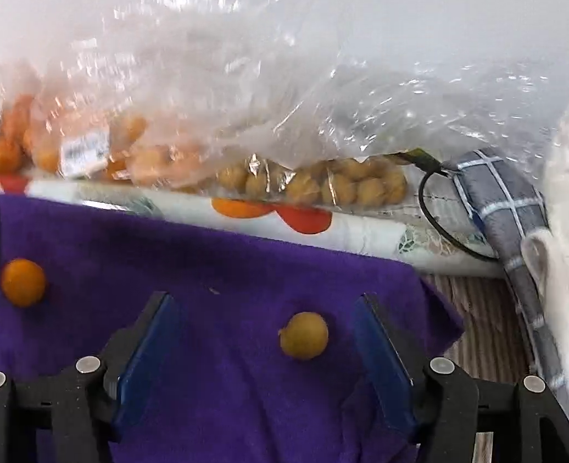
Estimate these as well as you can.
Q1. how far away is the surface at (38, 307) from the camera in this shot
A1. 0.186 m.

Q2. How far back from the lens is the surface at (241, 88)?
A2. 0.232 m.

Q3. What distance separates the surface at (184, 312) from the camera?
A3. 0.200 m.

